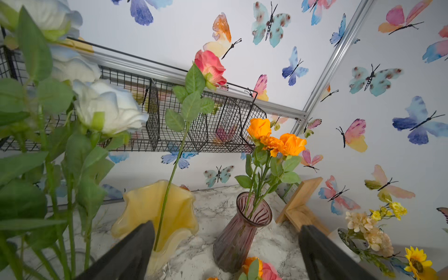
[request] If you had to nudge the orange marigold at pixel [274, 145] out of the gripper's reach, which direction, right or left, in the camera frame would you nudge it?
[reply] Right.
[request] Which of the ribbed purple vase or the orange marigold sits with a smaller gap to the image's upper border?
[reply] The orange marigold.
